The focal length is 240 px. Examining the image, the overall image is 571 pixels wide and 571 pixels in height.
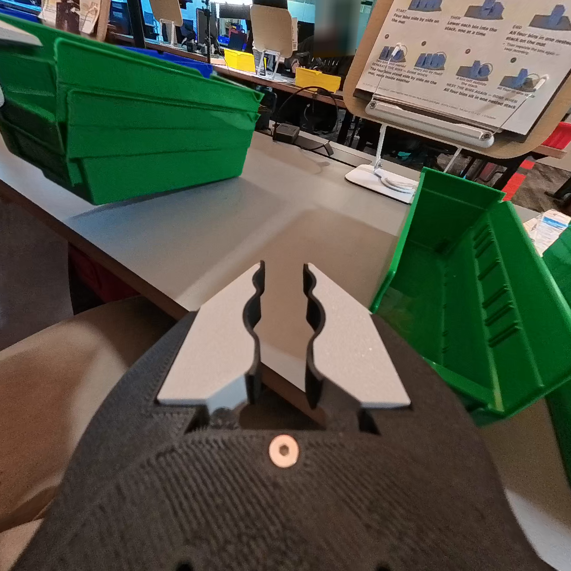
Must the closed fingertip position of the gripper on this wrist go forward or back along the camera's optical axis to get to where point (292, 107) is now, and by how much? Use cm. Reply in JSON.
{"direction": "forward", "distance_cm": 176.2}

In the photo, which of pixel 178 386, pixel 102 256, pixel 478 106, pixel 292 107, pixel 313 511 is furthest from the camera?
pixel 292 107

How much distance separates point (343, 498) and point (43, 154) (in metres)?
0.352

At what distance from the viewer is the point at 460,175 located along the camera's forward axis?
140.55 inches

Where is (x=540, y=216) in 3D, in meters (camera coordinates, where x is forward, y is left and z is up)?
(0.577, -0.614, 0.167)

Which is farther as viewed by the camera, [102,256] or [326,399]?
[102,256]

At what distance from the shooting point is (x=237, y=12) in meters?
1.690

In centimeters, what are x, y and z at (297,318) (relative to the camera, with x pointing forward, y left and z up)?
(23.7, -1.2, -3.3)

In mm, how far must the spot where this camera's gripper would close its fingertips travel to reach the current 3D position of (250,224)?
212

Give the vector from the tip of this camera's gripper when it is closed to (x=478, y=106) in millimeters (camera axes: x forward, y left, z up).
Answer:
(225, -305, 268)

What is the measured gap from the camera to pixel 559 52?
1.100 feet

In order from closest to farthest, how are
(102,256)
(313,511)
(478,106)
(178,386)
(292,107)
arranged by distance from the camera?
(313,511), (178,386), (102,256), (478,106), (292,107)

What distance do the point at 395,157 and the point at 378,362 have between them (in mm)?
3540

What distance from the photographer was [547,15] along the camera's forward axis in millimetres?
334

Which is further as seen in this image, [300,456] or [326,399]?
[326,399]

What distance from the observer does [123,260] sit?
0.825 ft

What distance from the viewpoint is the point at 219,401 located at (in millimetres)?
65

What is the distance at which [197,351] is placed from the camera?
0.252 feet

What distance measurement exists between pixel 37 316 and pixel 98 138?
0.698 metres

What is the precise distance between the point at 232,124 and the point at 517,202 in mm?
4167

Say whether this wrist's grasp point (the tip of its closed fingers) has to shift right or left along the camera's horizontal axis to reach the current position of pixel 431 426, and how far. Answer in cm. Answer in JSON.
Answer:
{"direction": "right", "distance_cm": 3.5}

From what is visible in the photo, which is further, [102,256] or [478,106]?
[478,106]

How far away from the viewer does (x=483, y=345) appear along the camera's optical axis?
7.37 inches

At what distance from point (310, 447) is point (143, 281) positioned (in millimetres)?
243

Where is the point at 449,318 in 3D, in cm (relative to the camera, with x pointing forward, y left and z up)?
(25.8, -17.7, -3.6)

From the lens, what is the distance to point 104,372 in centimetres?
29.3

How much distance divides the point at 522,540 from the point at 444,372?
13.3 cm
